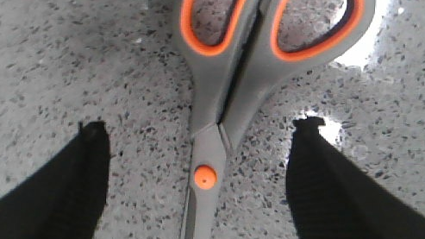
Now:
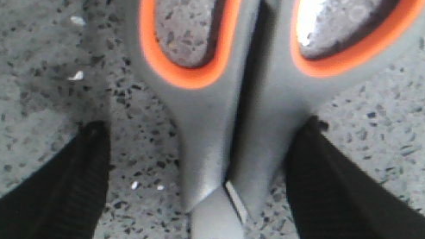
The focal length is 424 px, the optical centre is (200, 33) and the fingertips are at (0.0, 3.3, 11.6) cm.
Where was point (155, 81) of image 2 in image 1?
[184, 48]
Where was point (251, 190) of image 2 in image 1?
[235, 131]
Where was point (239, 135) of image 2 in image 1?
[232, 92]
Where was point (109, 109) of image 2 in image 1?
[154, 65]
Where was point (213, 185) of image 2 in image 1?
[210, 123]
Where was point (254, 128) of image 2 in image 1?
[242, 87]
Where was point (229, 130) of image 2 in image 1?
[226, 88]
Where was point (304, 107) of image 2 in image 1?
[276, 79]
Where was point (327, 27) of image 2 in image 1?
[298, 32]
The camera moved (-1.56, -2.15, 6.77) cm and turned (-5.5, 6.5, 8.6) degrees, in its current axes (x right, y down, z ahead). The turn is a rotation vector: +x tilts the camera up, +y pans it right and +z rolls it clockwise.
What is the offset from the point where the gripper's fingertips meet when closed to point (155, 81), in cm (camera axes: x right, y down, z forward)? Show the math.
Match in image 1: (184, 48)
Lens distortion: small
Corrected for the turn = (184, 48) rotated by (5.5, -6.5, -8.6) degrees = (135, 13)
Shift in y = 13 - 81 = -68 px
Pixels from centre = 13 - 33 = -20 px
Depth = (focal length * move down - pixels from centre * move ahead) / shift = (424 * (-2.15) - (-20) * 6.77) / (-68) = (-911.6 - (-135.4)) / (-68) = -776.2 / (-68) = 11.4 cm
Right of the camera = (x - centre x) * depth / focal length = (155 - 200) * 11.4 / 424 = -1.2 cm
Down from the camera = (y - centre y) * depth / focal length = (81 - 33) * 11.4 / 424 = 1.3 cm
Offset = (right, down, depth) - fingertips = (-1.2, 1.3, 11.4) - (0.0, 3.3, 11.6) = (-1.2, -2.0, -0.2) cm
Between the fingers? no
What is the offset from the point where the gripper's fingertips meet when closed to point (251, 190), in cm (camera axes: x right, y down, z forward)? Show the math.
Match in image 1: (235, 131)
Lens distortion: small
Corrected for the turn = (235, 131) rotated by (5.5, -6.5, -8.6) degrees = (198, 86)
Shift in y = 86 - 190 = -104 px
Pixels from centre = 86 - 33 = 53 px
Depth = (focal length * move down - pixels from centre * move ahead) / shift = (424 * (-2.15) - 53 * 6.77) / (-104) = (-911.6 - 358.81) / (-104) = -1270.41 / (-104) = 12.2 cm
Right of the camera = (x - centre x) * depth / focal length = (251 - 200) * 12.2 / 424 = 1.5 cm
Down from the camera = (y - centre y) * depth / focal length = (190 - 33) * 12.2 / 424 = 4.5 cm
Offset = (right, down, depth) - fingertips = (1.5, 4.5, 12.2) - (0.0, 3.3, 11.6) = (1.5, 1.2, 0.6) cm
Between the fingers? maybe
